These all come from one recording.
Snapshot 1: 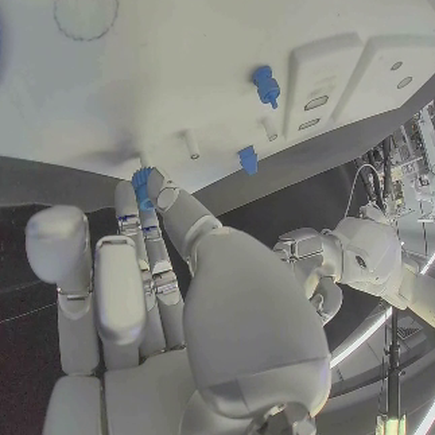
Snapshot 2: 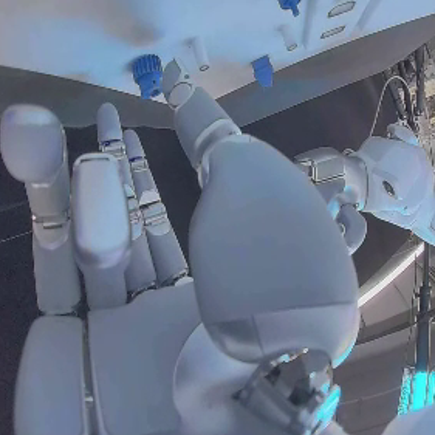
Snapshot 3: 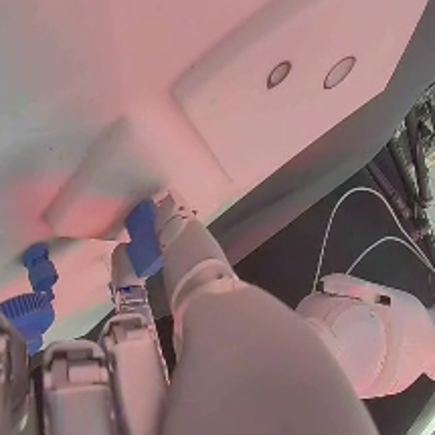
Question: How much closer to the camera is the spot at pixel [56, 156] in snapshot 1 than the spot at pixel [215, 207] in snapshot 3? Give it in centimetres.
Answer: 13.1

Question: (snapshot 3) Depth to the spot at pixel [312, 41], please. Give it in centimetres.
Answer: 11.2

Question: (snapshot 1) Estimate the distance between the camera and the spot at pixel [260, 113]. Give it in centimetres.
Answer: 15.5

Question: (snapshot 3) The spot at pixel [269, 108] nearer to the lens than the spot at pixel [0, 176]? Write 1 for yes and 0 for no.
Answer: 0

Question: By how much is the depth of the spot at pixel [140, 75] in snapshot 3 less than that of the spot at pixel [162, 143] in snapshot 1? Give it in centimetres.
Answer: 5.9

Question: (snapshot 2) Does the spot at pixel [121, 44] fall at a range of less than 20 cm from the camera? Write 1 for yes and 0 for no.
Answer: 1

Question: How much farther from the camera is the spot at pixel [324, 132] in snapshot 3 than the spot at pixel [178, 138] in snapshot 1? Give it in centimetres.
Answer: 9.9

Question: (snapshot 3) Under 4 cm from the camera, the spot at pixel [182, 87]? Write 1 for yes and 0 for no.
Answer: 0

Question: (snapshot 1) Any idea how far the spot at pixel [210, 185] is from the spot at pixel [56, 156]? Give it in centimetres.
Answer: 24.3

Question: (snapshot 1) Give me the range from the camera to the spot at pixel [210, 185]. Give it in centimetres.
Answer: 31.6

